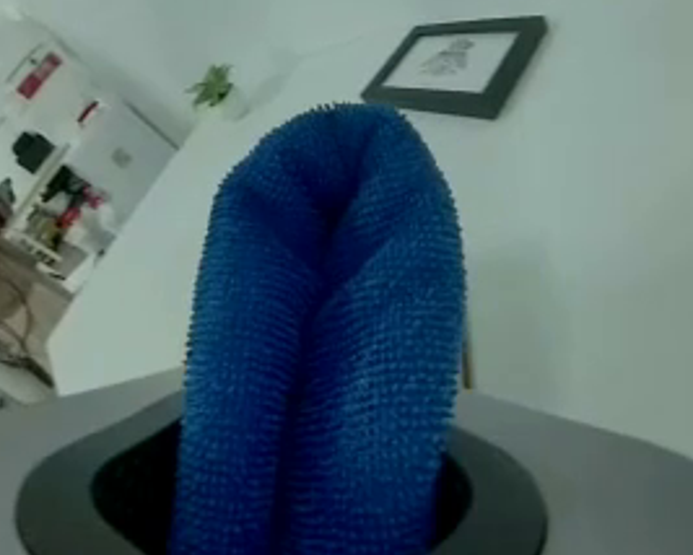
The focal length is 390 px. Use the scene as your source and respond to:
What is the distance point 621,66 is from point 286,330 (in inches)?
11.48

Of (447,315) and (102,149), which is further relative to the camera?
(102,149)

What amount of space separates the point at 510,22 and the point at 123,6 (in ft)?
2.410

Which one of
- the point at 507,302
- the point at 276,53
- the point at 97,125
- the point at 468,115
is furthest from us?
the point at 97,125

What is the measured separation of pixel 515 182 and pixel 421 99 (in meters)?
0.120

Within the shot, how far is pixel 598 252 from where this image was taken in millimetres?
193

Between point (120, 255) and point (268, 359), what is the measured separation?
58.0 centimetres

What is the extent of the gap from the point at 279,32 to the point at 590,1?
418 millimetres

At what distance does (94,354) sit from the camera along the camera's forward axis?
44.0 centimetres

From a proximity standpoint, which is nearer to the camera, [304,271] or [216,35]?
[304,271]

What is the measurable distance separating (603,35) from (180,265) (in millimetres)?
463

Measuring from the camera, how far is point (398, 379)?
6.7 centimetres

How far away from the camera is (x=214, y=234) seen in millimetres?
70

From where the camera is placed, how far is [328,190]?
0.243 ft

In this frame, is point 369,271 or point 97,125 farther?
point 97,125

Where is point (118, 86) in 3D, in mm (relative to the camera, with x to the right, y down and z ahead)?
(-716, -572, 990)

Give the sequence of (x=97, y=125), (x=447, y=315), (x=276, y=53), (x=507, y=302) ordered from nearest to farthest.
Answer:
(x=447, y=315)
(x=507, y=302)
(x=276, y=53)
(x=97, y=125)

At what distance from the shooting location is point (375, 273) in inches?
2.70

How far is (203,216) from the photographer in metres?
0.451

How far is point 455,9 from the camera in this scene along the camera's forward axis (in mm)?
346

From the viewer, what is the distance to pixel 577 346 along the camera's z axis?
183 mm

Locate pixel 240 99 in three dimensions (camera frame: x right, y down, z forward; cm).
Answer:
(-15.8, -26.2, 52.6)

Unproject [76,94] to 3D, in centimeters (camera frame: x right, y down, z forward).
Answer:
(-86.7, -55.0, 97.4)
